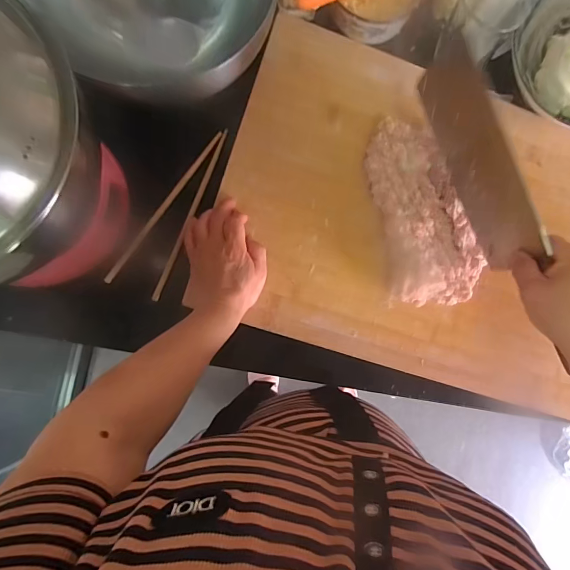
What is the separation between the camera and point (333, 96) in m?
0.510

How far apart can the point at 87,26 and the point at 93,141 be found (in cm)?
16.4

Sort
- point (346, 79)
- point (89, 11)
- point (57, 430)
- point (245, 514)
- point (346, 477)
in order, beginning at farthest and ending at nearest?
point (346, 79), point (89, 11), point (57, 430), point (346, 477), point (245, 514)

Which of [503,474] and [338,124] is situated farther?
[503,474]

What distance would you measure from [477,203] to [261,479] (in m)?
0.322

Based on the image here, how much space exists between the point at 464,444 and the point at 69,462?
1246 millimetres

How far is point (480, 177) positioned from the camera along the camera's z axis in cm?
35.0

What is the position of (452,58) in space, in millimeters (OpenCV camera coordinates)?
(148, -193, 328)

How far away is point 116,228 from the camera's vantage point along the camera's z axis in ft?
1.642

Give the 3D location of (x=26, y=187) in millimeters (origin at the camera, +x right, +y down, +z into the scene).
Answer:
(-181, -68, 318)

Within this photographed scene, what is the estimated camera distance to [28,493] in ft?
0.758

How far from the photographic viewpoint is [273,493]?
222 mm

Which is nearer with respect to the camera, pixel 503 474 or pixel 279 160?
pixel 279 160

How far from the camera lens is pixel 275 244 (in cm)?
49.2

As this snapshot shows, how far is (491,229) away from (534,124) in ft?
0.831

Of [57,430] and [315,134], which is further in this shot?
[315,134]

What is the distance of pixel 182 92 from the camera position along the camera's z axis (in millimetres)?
466

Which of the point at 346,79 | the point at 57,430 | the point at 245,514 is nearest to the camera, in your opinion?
the point at 245,514

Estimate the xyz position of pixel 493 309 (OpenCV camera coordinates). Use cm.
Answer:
(27.6, 3.3, 46.3)

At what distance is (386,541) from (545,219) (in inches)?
18.64

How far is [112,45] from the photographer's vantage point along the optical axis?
0.486 m

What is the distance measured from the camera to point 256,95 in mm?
509

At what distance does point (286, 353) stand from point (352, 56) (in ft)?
1.814
